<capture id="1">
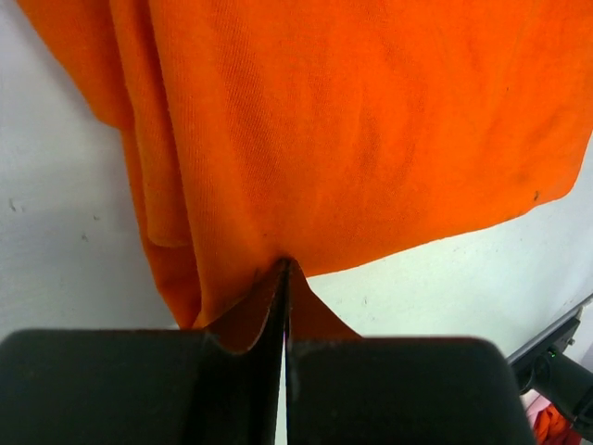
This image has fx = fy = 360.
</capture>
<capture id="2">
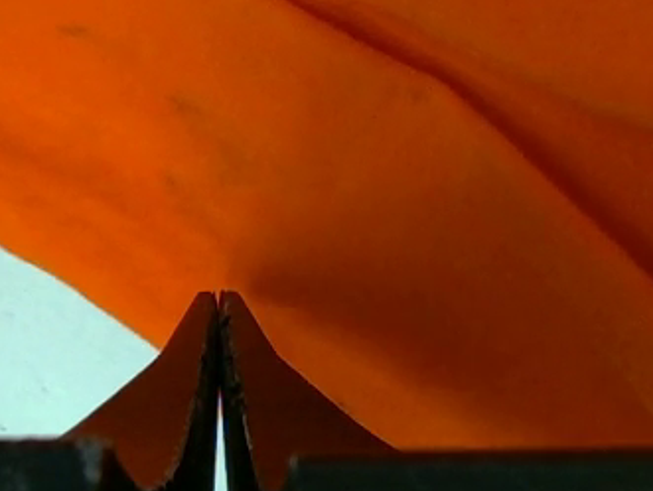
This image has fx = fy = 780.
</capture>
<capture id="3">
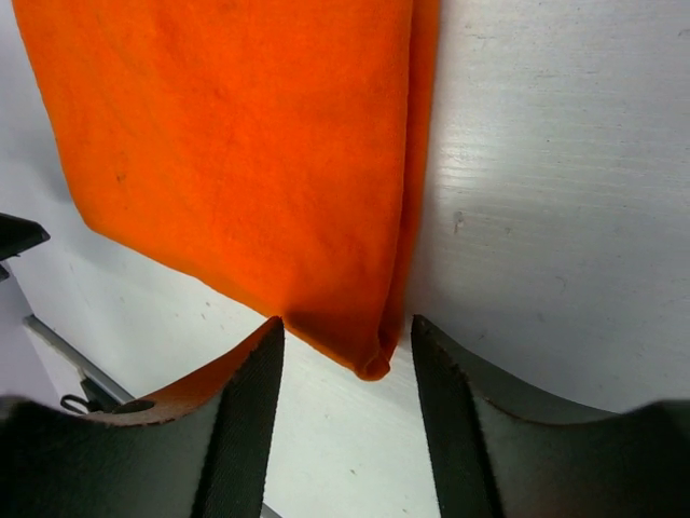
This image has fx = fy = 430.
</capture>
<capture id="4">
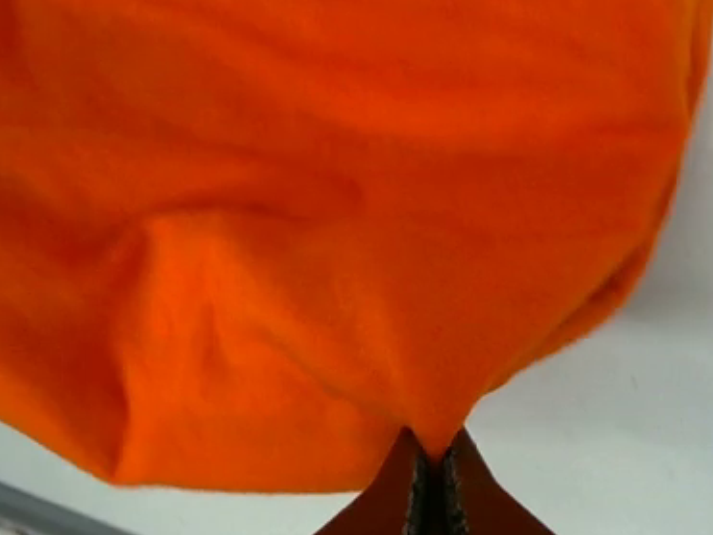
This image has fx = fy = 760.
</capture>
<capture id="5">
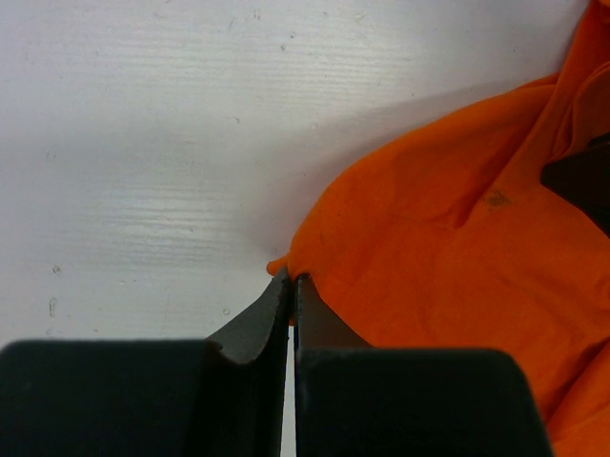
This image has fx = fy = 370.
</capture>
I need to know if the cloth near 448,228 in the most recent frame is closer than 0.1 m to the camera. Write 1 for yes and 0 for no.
0
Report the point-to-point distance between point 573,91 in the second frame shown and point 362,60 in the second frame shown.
about 0.032 m
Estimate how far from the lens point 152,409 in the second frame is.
about 0.088 m
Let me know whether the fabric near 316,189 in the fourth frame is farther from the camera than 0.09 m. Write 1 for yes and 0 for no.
1
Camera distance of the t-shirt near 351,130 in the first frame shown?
about 0.135 m
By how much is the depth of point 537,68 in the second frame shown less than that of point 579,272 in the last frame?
0.111 m
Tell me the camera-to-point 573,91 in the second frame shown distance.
about 0.113 m
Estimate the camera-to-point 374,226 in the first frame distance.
about 0.162 m
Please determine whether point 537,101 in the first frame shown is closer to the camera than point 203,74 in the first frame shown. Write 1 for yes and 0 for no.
0
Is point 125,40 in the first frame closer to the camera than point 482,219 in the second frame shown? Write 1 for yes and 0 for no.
1
